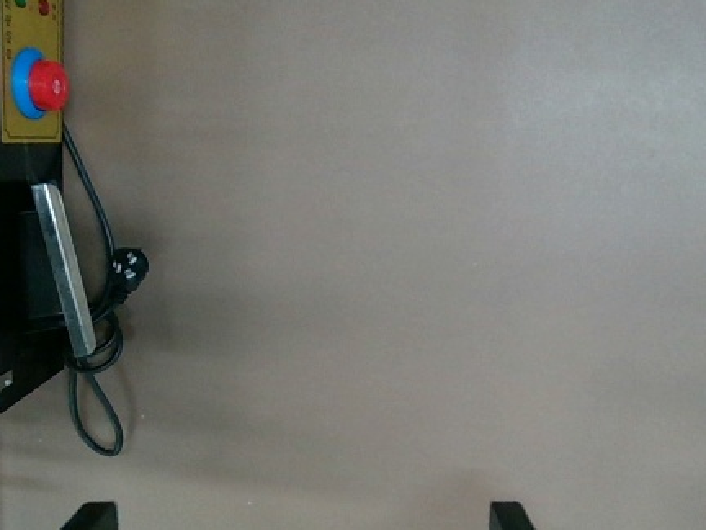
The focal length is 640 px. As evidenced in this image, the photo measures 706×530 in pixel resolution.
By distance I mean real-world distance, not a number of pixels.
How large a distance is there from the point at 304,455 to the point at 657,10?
533mm

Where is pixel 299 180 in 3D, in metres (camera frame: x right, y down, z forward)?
(-0.049, -0.078, 0.595)

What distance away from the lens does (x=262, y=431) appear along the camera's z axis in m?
0.651

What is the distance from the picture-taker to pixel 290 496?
664 millimetres

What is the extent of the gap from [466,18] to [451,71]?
0.149 feet

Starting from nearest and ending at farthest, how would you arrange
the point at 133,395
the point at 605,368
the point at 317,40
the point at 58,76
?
the point at 58,76 → the point at 317,40 → the point at 605,368 → the point at 133,395

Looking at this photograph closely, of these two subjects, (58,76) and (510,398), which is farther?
(510,398)

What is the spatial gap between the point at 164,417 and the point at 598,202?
0.481m

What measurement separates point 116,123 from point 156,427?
12.11 inches

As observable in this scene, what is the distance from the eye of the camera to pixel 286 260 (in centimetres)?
61.2

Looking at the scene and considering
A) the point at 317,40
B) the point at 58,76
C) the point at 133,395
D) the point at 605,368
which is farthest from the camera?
the point at 133,395

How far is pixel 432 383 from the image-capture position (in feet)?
2.058

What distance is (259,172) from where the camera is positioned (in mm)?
596

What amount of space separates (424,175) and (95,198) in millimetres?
312

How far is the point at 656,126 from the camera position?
56.4cm

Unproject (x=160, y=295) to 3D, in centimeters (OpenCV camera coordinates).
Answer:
(-19.0, 3.0, 63.1)

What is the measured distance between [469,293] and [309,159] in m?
0.197

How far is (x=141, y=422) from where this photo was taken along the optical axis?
661 millimetres

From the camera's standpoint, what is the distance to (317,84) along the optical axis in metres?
0.577

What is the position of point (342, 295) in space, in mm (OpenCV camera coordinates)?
(-10, 30, 615)

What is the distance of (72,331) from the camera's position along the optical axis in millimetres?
553

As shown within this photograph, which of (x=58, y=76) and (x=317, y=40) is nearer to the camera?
(x=58, y=76)

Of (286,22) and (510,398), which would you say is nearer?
(286,22)
